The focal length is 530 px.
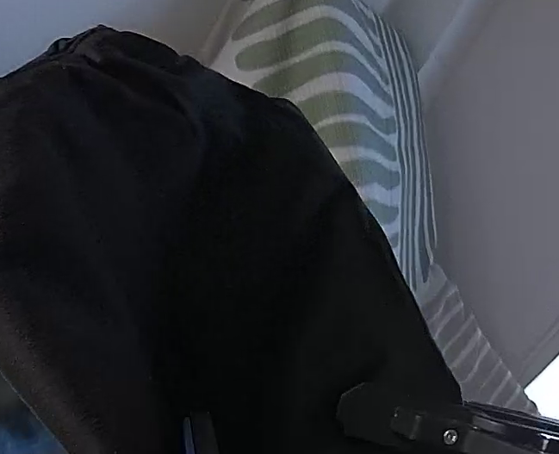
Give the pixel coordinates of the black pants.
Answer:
(150, 254)

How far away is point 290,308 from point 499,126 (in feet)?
3.539

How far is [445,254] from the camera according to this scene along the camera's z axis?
3.855ft

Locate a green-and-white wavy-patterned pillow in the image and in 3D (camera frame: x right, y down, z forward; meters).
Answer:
(331, 65), at (0.064, -0.185, 0.592)

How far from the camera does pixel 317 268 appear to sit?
0.608 feet

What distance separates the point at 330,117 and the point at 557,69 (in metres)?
0.743

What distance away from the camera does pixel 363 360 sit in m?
0.180

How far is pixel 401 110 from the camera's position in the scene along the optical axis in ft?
2.879

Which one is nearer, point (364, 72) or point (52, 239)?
point (52, 239)

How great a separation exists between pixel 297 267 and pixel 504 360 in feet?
3.599

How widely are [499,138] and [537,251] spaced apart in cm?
25.3

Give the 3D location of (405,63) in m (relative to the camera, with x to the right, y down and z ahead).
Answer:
(0.240, -0.300, 0.936)

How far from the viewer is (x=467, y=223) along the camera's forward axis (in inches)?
45.50

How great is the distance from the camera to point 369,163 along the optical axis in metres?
0.631

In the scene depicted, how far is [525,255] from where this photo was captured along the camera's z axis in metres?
1.096

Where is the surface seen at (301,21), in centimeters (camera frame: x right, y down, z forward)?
(3.5, -23.8, 58.8)

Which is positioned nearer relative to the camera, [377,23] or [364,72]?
[364,72]

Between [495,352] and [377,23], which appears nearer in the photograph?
[377,23]

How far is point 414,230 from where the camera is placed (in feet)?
3.198
